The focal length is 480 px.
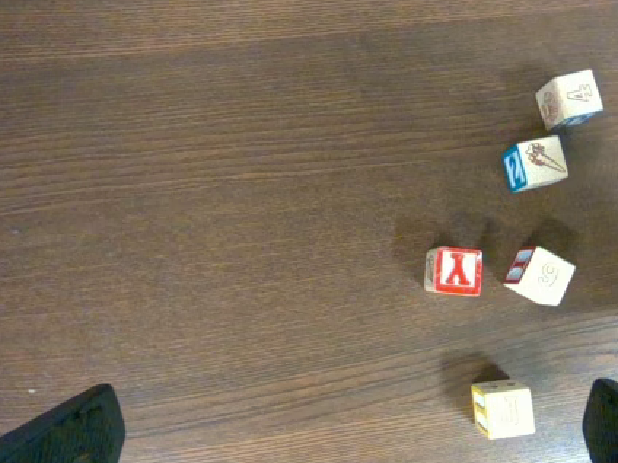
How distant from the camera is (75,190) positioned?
1.142ft

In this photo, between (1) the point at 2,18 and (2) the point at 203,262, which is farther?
(1) the point at 2,18

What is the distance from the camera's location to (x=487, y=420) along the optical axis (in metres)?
0.292

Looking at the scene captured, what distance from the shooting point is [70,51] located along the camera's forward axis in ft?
1.182

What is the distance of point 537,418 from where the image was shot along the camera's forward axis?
320mm

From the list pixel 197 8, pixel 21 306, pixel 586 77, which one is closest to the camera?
pixel 586 77

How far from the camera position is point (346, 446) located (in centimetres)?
32.2

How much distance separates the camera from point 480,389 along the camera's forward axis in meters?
0.310

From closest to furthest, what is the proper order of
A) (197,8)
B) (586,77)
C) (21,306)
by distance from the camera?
(586,77) < (21,306) < (197,8)

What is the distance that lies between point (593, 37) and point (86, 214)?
403 millimetres

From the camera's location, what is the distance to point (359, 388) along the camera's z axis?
12.85 inches

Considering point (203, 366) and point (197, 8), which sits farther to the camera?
point (197, 8)

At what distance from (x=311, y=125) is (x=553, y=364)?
0.247 m

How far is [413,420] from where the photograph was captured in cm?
32.3

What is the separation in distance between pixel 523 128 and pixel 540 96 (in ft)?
0.084

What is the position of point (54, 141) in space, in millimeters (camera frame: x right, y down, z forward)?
(-178, -63, 353)

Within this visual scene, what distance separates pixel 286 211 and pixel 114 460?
0.832ft

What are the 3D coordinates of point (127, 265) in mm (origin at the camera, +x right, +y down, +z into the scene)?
(-124, 24, 341)

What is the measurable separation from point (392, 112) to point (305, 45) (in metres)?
0.082

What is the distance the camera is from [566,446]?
1.040 feet

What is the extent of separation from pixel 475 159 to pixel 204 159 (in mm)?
198

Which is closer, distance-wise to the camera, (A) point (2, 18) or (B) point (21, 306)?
(B) point (21, 306)

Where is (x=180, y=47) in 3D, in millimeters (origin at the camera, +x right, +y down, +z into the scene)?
(-93, -135, 359)
